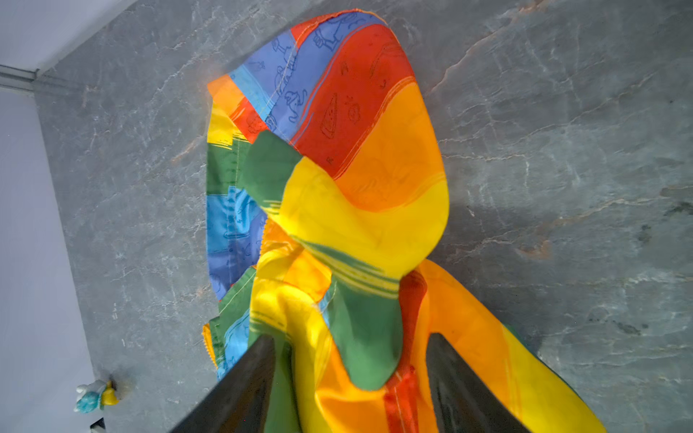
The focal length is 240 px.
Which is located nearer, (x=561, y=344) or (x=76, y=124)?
(x=561, y=344)

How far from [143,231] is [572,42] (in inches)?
20.40

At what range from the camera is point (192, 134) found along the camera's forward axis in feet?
0.973

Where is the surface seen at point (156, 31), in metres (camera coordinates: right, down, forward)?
(-0.240, -0.206, 0.301)

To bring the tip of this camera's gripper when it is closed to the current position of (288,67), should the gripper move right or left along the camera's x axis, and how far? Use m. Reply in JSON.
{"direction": "left", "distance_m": 0.049}

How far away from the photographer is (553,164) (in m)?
0.159

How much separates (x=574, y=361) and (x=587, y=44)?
0.193 metres

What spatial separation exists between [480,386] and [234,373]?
68mm

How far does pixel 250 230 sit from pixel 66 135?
463 mm

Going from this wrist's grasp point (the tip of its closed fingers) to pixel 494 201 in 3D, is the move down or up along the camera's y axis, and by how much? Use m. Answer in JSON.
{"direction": "up", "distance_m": 0.055}

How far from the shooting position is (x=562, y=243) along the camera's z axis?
6.38 inches

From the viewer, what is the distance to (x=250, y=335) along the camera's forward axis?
0.441 feet

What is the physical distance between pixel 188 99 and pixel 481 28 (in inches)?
12.24

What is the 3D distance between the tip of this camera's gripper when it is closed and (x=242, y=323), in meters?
0.167

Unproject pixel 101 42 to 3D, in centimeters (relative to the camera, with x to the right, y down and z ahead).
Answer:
(-36.1, -22.6, 35.2)

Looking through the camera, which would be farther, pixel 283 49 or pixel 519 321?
pixel 283 49

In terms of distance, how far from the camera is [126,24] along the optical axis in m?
0.324

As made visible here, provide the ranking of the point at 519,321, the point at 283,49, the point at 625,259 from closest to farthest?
the point at 625,259 → the point at 519,321 → the point at 283,49

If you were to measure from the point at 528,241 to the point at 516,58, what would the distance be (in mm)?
116

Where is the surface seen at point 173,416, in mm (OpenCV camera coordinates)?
(-294, 324, 404)

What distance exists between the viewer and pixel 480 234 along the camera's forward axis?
18.1 cm

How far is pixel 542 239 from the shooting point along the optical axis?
0.545ft

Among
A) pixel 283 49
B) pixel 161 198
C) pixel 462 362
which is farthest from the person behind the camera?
pixel 161 198

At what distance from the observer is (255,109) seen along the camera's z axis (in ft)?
0.734

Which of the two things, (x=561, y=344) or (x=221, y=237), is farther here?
(x=221, y=237)

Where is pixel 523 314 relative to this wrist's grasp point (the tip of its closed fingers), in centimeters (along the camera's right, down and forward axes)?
(12.7, 2.1, 8.2)

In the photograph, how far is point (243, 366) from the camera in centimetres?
7.5
